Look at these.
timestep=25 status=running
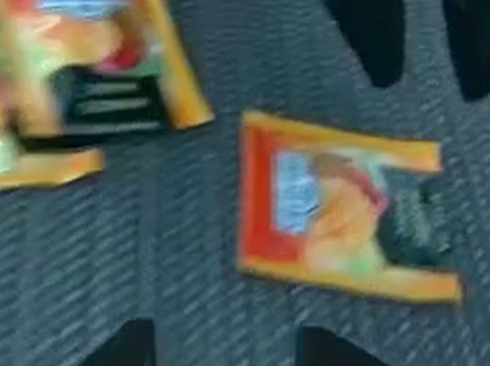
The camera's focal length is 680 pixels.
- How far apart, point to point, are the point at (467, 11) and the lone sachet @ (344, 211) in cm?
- about 7.4 cm
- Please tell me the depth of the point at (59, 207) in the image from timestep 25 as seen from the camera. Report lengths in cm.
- about 20.8 cm
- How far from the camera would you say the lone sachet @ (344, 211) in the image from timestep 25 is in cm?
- about 23.9 cm
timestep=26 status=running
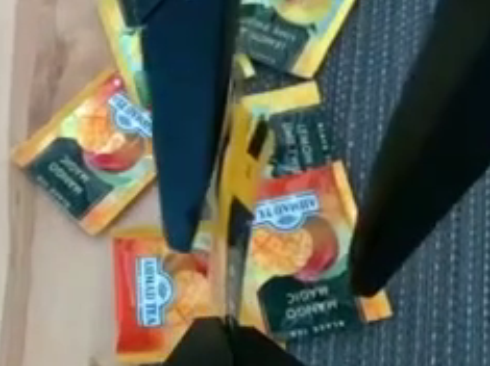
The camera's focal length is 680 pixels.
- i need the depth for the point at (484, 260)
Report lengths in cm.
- about 31.2 cm
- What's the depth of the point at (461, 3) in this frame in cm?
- about 10.1 cm
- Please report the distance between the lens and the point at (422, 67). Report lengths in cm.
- about 10.9 cm
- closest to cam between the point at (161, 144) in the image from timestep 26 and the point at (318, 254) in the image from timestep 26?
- the point at (161, 144) in the image from timestep 26
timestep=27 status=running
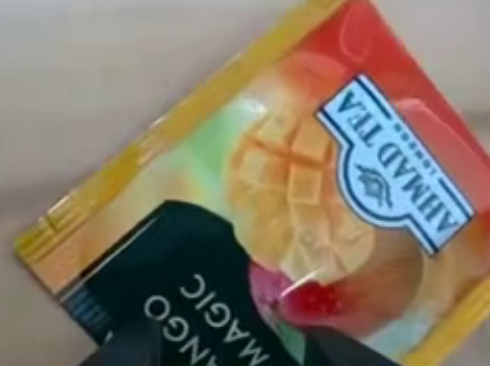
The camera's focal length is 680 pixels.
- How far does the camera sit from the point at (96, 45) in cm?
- about 11.1 cm
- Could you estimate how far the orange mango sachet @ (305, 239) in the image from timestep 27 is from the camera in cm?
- about 11.8 cm
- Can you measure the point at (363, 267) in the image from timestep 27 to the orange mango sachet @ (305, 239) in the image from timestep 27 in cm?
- about 1.2 cm
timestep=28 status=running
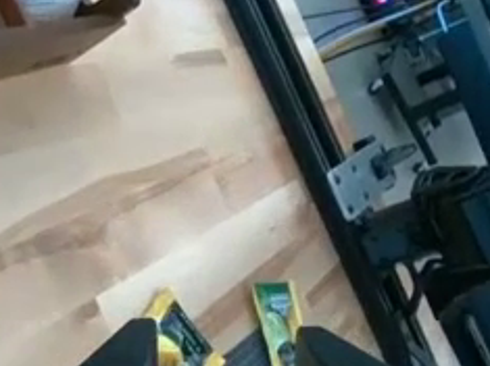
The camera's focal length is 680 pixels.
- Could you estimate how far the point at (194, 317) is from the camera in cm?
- about 42.5 cm
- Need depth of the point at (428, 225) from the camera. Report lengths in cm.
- about 61.8 cm
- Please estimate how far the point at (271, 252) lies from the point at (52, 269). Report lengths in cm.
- about 23.5 cm
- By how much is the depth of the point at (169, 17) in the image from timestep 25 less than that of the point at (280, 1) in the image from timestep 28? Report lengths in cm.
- 48.4 cm
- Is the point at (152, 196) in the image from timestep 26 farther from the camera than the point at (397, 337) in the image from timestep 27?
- yes
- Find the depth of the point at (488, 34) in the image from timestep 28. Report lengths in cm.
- about 90.9 cm
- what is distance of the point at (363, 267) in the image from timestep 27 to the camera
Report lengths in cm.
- about 12.1 cm
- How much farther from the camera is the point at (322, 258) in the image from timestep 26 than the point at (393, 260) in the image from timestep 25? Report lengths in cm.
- 7.6 cm
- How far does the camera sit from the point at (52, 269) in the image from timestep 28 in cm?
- about 33.9 cm
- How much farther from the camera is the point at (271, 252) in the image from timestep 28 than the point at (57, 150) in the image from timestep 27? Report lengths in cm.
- 43.5 cm
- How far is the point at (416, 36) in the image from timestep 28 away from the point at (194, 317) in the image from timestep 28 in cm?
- about 71.2 cm
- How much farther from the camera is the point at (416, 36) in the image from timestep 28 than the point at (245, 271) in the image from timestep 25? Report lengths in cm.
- 79.7 cm
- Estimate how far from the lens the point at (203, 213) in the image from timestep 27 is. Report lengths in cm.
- about 11.1 cm
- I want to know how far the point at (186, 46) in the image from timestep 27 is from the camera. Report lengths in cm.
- about 11.8 cm
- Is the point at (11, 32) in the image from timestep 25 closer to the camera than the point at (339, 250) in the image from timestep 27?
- no
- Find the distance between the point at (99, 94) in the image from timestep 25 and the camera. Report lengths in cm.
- about 23.2 cm
